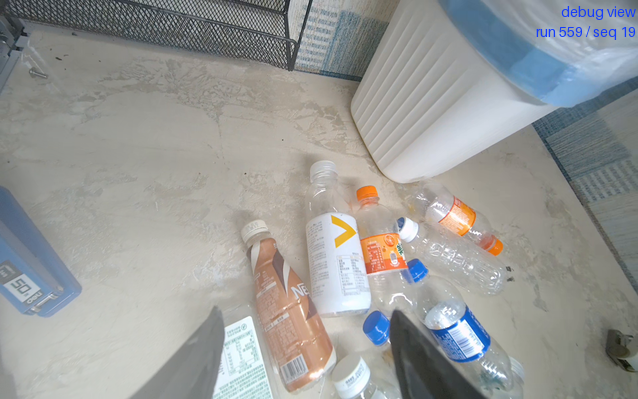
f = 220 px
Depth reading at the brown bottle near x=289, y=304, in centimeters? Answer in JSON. {"result_cm": 22.4}
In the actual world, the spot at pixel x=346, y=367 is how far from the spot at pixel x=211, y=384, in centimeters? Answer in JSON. {"result_cm": 21.1}
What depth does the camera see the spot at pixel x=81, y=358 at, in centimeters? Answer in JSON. {"result_cm": 20.6}
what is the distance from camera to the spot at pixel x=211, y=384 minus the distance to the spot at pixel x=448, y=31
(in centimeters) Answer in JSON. {"result_cm": -15.1}
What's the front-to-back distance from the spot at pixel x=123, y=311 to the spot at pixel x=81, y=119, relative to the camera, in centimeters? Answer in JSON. {"result_cm": 6.4}
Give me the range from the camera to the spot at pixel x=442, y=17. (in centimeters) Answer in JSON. {"result_cm": 23.4}
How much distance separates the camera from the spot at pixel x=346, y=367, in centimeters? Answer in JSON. {"result_cm": 24.2}
